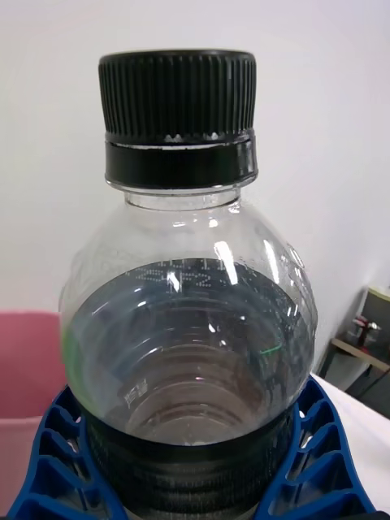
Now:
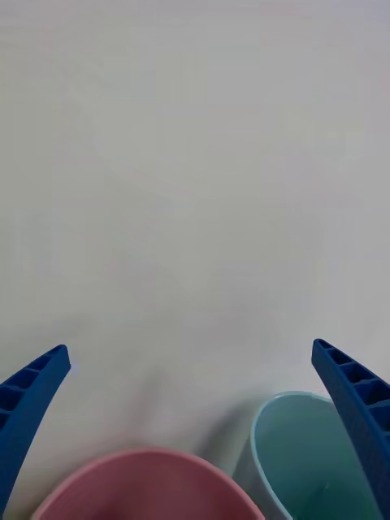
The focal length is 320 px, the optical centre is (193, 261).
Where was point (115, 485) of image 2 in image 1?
[14, 338]
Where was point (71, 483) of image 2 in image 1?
out of view
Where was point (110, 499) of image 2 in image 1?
[11, 350]
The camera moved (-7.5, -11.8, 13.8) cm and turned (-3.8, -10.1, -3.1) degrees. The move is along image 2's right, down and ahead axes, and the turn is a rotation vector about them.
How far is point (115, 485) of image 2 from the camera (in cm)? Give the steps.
Same point in image 1: (14, 338)
Lens distortion: small
With the camera's turn undone = (14, 338) rotated by (3.8, 10.1, 3.1) degrees = (81, 303)
Shift in y = 303 - 485 = -182 px
Pixels from centre = 303 - 261 = 42 px
Depth = (focal length * move down - pixels from centre * move ahead) / shift = (320 * (-11.8) - 42 * 13.8) / (-182) = (-3776 - 579.6) / (-182) = -4355.6 / (-182) = 23.9 cm
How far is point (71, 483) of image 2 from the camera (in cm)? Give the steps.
Same point in image 1: out of view, so can't triangulate
Estimated depth: about 21.1 cm
